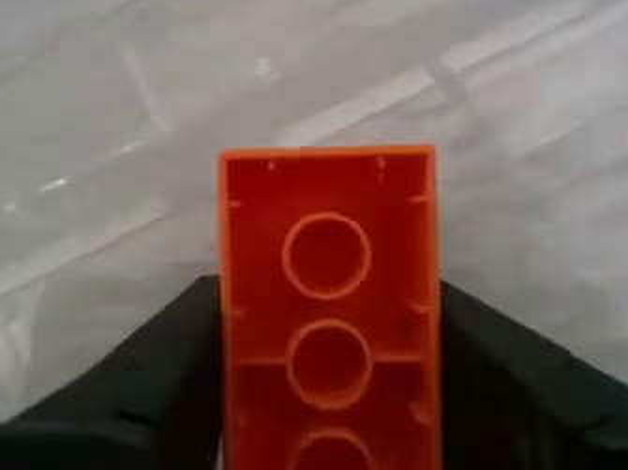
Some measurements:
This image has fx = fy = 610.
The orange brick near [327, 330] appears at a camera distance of 9.0 centimetres.
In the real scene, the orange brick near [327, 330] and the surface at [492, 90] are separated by 5.7 centimetres, point to point.
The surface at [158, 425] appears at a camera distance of 6.1 centimetres.
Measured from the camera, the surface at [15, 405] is 11.3 centimetres away.
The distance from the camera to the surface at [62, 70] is 11.2 centimetres.
